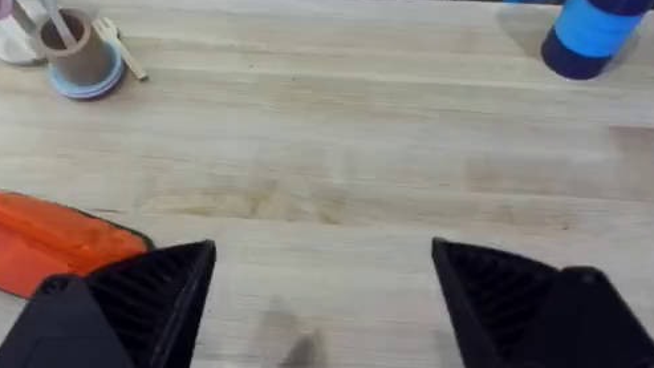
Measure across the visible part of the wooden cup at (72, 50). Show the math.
True size ≈ 5.5 cm
Edges: (52, 64), (98, 34)
Size in the image = √((98 − 52)² + (64 − 34)²) = 55 px
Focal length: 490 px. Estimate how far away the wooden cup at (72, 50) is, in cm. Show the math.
Distance from the camera = focal length × true size / size in the image = 490 × 5.5 / 55 = 49.0 cm
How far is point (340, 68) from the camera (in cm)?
56.5
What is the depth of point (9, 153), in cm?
51.6
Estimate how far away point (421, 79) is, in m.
0.558
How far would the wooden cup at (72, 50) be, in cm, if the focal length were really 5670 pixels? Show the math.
Distance from the camera = focal length × true size / size in the image = 5670 × 5.5 / 55 = 567.0 cm
